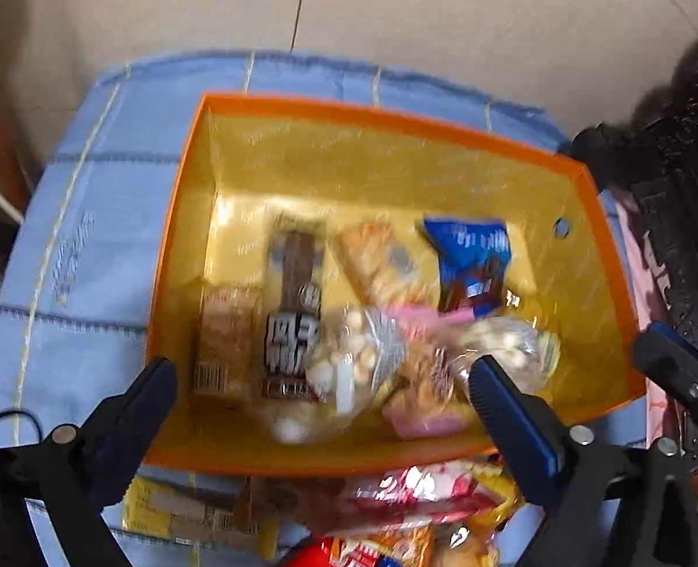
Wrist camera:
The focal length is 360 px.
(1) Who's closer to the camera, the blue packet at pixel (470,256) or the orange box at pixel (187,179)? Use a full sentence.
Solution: Of the blue packet at pixel (470,256) and the orange box at pixel (187,179), the shallower in depth is the orange box.
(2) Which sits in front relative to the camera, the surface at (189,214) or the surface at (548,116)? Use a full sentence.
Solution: In this photo, of the surface at (189,214) and the surface at (548,116), the one closer to the camera is the surface at (189,214).
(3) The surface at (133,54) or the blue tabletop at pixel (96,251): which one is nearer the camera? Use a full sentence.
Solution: Depth-wise, of the surface at (133,54) and the blue tabletop at pixel (96,251), the nearer is the blue tabletop at pixel (96,251).
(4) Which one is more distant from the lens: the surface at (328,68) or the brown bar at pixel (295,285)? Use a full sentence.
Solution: Between the brown bar at pixel (295,285) and the surface at (328,68), the one that lies farther from the camera is the surface at (328,68).
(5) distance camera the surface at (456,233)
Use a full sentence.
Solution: The surface at (456,233) sits 30 cm from the camera.
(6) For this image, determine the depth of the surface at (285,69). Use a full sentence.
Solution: The surface at (285,69) sits 35 cm from the camera.
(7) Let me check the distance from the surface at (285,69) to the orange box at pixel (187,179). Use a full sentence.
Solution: The surface at (285,69) and the orange box at pixel (187,179) sit about 26 cm from each other.
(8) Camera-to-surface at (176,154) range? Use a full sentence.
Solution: The surface at (176,154) lies at roughly 29 cm from the camera.
